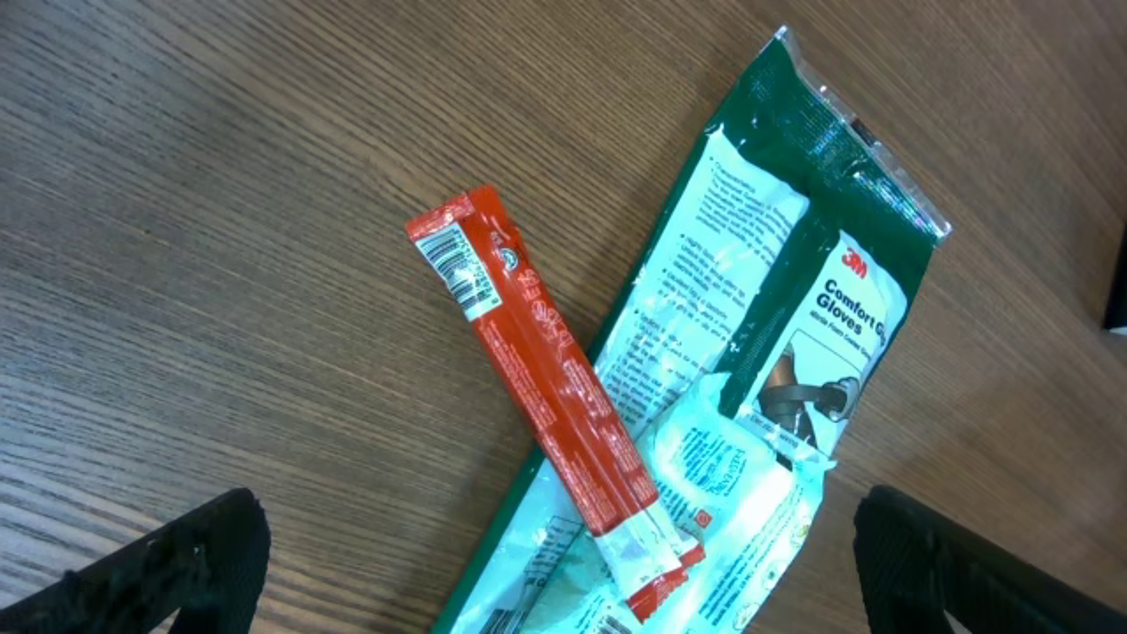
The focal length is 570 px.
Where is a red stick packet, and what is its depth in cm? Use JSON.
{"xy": [467, 240], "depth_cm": 19.2}
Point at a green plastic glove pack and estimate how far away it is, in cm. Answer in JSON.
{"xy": [752, 324], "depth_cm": 23.0}
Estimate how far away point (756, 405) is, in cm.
23.4
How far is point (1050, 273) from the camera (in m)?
0.318
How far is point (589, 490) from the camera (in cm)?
19.1
